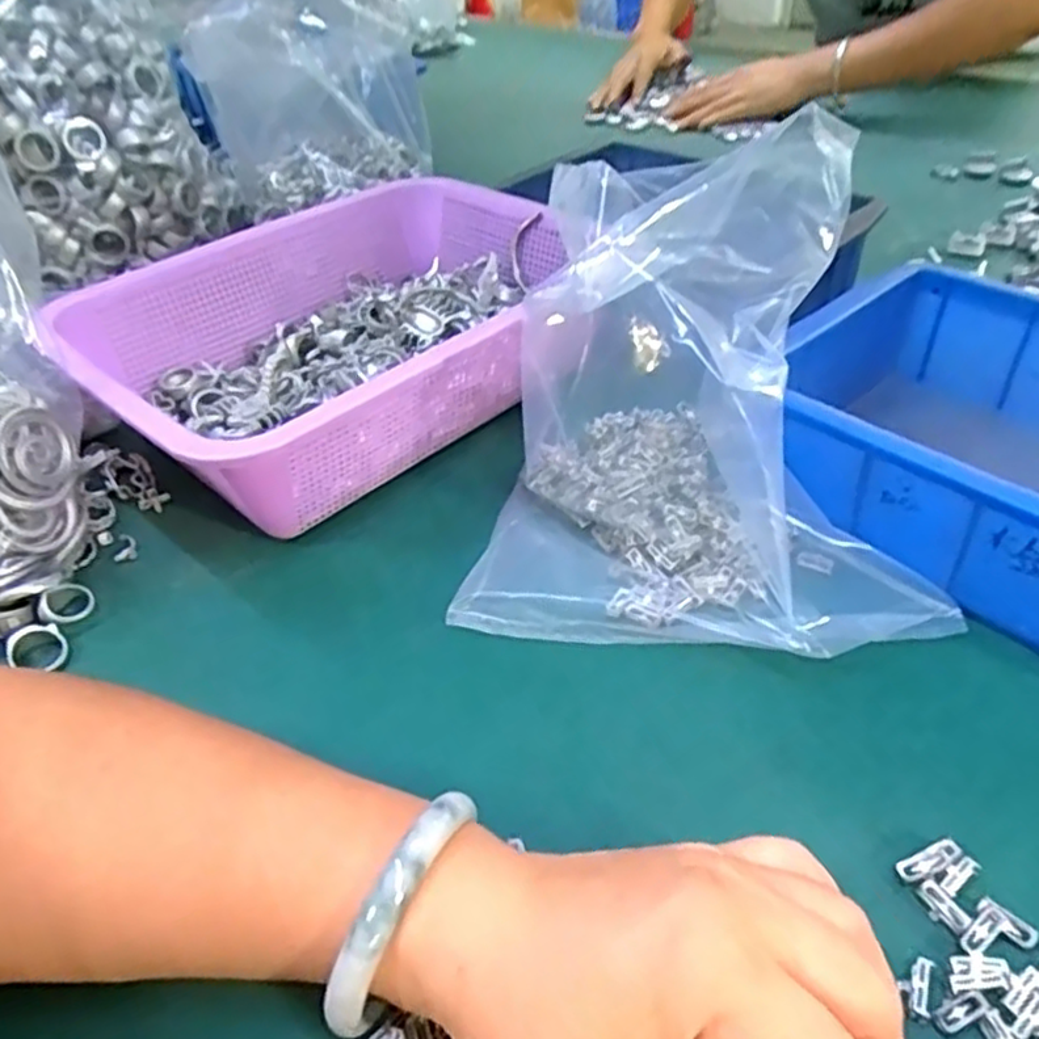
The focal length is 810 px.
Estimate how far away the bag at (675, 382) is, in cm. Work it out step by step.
Edges: (815, 104), (815, 659)
Physical size: about 24.7 cm
Size in the image = 659 - 104 = 555 px
Distance = focal length * physical size / size in the image = 810 * 24.7 / 555 = 36.0 cm
